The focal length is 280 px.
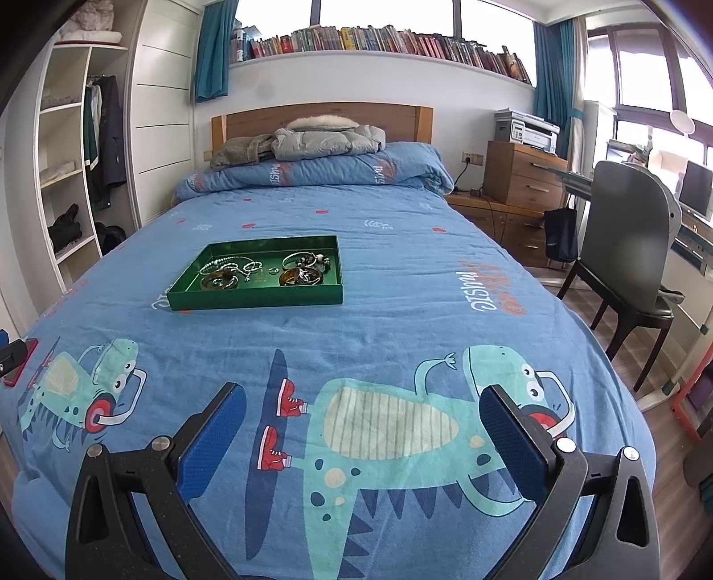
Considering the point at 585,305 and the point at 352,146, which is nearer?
the point at 352,146

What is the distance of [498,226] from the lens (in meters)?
1.597

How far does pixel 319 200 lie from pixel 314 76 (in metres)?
1.226

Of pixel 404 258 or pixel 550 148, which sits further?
pixel 550 148

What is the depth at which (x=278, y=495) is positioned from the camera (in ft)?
0.625

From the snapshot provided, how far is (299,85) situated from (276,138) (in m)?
0.652

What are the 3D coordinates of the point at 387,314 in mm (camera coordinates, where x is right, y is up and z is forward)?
(36, -15, 406)

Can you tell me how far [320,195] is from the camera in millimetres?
1117

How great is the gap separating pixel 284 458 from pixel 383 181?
1.376 metres

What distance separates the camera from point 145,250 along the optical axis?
63.9 centimetres

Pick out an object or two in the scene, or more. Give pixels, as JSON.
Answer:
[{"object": "chair", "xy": [633, 249]}]

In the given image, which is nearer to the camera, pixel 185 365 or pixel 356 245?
pixel 185 365

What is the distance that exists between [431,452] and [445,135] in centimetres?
201.4

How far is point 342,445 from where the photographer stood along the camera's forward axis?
238mm

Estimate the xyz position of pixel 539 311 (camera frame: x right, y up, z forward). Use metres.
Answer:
(0.325, -0.012, 0.430)

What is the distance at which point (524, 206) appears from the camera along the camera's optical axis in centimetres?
153.1

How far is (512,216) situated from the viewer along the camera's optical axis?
5.099 feet

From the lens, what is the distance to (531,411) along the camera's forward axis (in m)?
0.256
